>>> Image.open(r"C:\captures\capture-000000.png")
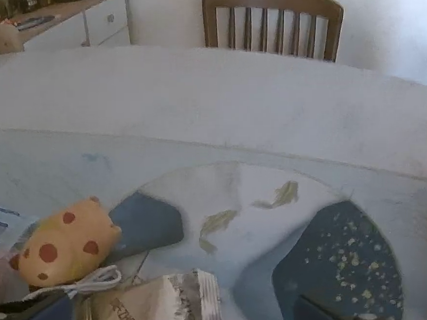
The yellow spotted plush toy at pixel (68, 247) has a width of 1.9 inches.
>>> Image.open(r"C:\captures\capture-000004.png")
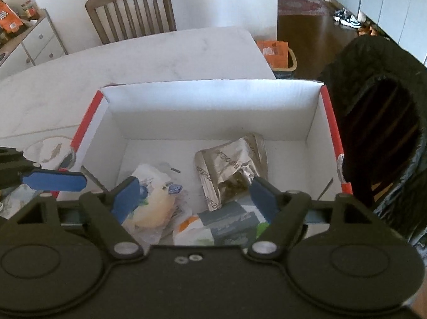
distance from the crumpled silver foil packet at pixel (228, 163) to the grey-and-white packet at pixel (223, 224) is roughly 3.0 inches
